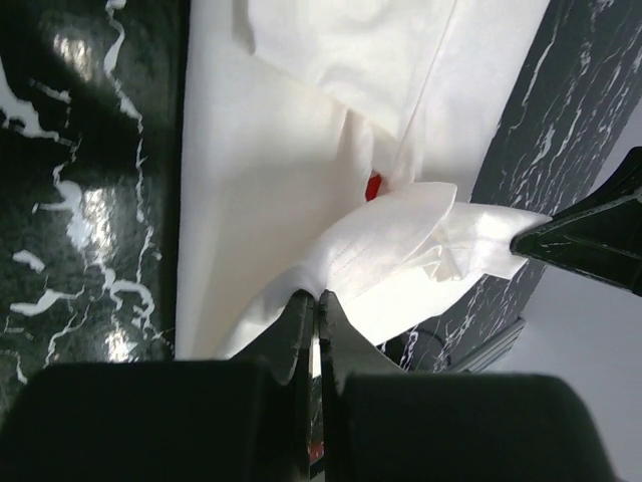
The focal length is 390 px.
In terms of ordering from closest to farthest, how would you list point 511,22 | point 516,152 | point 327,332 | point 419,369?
point 327,332
point 511,22
point 516,152
point 419,369

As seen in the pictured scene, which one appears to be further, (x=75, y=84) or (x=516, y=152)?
(x=516, y=152)

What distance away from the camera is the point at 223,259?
191 millimetres

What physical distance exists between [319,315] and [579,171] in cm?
55.1

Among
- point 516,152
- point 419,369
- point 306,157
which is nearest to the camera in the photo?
point 306,157

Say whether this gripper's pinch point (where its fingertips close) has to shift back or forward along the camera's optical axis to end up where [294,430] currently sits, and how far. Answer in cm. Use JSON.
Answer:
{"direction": "back", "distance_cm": 9.4}

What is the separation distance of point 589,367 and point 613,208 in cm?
61.1

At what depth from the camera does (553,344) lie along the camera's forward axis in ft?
2.535

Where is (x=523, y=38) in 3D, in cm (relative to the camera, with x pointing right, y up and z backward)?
(14.2, 14.6, -27.4)

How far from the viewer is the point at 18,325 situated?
15.5cm

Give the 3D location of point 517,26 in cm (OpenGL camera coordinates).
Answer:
(13.2, 14.8, -26.3)

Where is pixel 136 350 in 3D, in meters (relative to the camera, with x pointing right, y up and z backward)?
(-0.095, -0.054, -0.199)

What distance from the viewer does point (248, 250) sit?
0.197m

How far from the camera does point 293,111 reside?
17.4 cm

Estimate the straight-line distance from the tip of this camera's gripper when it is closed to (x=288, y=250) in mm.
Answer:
68

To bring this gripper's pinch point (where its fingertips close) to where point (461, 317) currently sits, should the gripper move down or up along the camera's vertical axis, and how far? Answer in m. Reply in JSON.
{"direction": "down", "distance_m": 0.077}

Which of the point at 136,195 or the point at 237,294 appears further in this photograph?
the point at 237,294

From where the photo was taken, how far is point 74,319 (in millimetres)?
169

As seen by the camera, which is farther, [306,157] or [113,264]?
[306,157]

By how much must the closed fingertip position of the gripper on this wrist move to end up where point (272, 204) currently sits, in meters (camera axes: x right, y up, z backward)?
(-0.023, 0.039, -0.043)

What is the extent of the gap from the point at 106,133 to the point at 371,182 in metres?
0.137

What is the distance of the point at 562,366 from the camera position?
76.9 cm

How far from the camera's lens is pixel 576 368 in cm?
74.8

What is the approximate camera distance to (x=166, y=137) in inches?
6.11

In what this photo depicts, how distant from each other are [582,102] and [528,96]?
13.4 centimetres

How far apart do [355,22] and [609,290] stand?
70.9 cm

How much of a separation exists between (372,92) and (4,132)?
152mm
